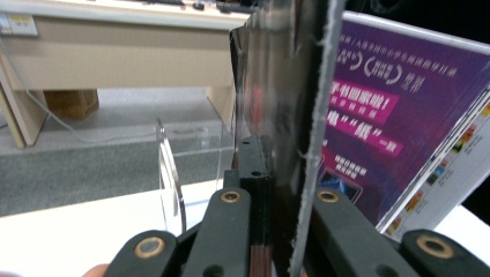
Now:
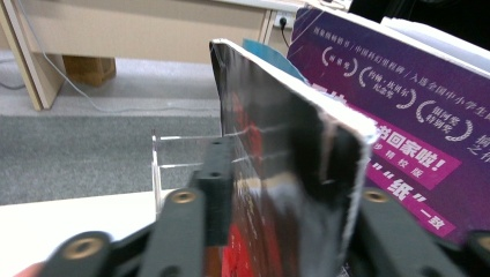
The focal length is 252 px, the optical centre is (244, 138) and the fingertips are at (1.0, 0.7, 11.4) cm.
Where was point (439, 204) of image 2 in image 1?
[391, 132]
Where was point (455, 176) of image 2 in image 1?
[397, 108]
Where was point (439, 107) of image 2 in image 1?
[378, 61]
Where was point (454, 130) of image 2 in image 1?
[391, 76]
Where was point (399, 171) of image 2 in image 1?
[360, 118]
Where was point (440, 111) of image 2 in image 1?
[380, 63]
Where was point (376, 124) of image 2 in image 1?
[338, 84]
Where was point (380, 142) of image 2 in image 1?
[344, 99]
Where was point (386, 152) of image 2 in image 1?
[349, 106]
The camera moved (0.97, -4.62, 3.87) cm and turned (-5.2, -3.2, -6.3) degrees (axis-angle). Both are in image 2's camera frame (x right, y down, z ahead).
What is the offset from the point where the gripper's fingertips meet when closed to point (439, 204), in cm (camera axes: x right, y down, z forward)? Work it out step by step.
Same point in image 1: (391, 132)
Lens distortion: small
Without the rotation = (391, 132) rotated by (5.2, 3.2, 6.3) degrees = (412, 126)
Shift in y = 126 - 204 = -78 px
Pixels from centre = 126 - 138 = -12 px
Depth = (focal length * move down - pixels from centre * move ahead) / shift = (252 * (-4.62) - (-12) * 3.87) / (-78) = (-1164.24 - (-46.44)) / (-78) = -1117.8 / (-78) = 14.3 cm
Right of the camera ~ 11.3 cm
Down from the camera ~ 3.8 cm
From the fingertips = (right, down, depth) - fingertips = (11.3, 3.8, 14.3) - (1.0, 0.7, 11.4) = (10.3, 3.1, 2.9) cm
Between the fingers? no
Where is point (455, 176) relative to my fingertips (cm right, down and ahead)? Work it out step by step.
Same point in image 1: (397, 108)
Lens distortion: small
Without the rotation = (397, 108) rotated by (5.2, 3.2, 6.3) degrees = (423, 102)
Shift in y = 102 - 176 = -74 px
Pixels from centre = 102 - 138 = -36 px
Depth = (focal length * move down - pixels from centre * move ahead) / shift = (252 * (-4.62) - (-36) * 3.87) / (-74) = (-1164.24 - (-139.32)) / (-74) = -1024.92 / (-74) = 13.9 cm
Right of the camera = (x - centre x) * depth / focal length = (455 - 244) * 13.9 / 252 = 11.6 cm
Down from the camera = (y - centre y) * depth / focal length = (176 - 138) * 13.9 / 252 = 2.1 cm
From the fingertips = (right, down, depth) - fingertips = (11.6, 2.1, 13.9) - (1.0, 0.7, 11.4) = (10.6, 1.4, 2.5) cm
Between the fingers? no
